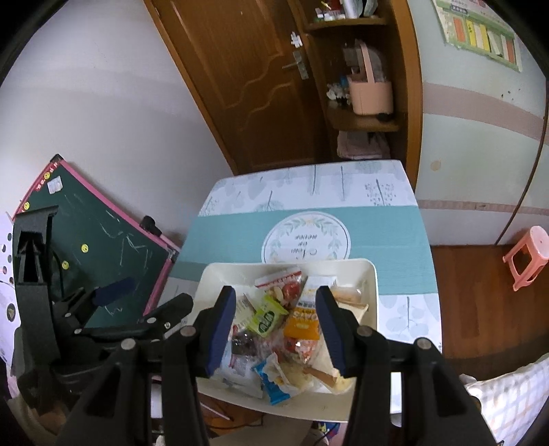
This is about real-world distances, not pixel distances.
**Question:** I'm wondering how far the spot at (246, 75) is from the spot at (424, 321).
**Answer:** About 57.6 inches.

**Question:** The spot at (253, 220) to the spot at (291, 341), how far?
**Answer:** About 14.4 inches.

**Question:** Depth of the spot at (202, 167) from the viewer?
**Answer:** About 55.0 inches.

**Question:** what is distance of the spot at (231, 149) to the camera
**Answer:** About 61.6 inches.

